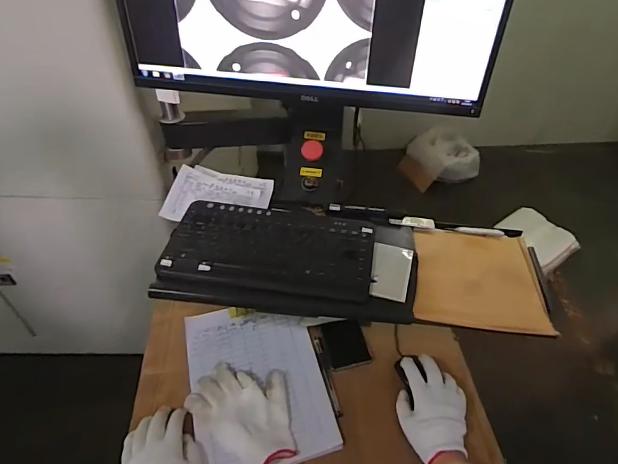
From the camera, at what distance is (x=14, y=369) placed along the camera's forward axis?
172.8 centimetres

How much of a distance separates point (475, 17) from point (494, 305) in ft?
1.375

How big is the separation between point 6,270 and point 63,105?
17.53 inches

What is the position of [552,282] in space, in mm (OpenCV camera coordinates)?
(984, 205, 1613)

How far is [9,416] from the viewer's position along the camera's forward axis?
5.697 feet

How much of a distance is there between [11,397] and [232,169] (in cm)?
122.8

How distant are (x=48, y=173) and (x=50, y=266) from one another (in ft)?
0.864

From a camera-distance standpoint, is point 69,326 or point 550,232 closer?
point 69,326

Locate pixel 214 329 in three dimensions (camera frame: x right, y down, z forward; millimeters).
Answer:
(-170, 177, 786)

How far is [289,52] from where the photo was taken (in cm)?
63.0

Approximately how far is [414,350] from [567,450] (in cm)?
99.3

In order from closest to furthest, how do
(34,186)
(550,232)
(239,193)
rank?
(239,193)
(34,186)
(550,232)

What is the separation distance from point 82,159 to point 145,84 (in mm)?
494

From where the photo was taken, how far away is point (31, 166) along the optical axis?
3.268ft

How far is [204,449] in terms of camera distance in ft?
2.099

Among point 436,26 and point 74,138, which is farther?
point 74,138

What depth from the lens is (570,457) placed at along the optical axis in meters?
1.285

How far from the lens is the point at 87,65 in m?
0.981

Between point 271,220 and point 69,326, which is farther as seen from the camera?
point 69,326

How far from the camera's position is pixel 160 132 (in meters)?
0.857

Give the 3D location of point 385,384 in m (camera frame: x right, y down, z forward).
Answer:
(0.131, 0.256, 0.699)

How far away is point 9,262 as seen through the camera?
1.110 meters

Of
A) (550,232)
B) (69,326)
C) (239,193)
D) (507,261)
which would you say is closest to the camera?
(507,261)
